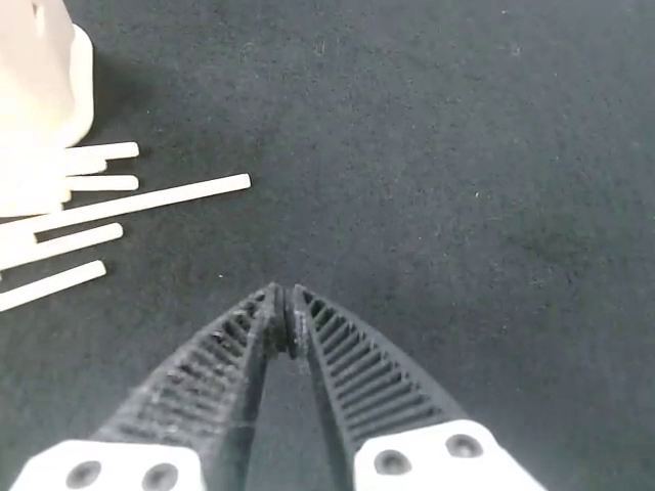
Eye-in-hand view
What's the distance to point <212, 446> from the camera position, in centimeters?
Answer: That's 8.1 cm.
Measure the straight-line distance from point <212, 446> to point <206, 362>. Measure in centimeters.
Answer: Around 2.4 cm.
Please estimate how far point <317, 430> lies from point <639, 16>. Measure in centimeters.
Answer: Just about 27.7 cm.
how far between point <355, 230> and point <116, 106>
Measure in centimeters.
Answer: I'd say 11.5 cm.
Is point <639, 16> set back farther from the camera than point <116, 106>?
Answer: Yes
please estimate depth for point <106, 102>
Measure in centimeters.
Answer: Roughly 19.9 cm.
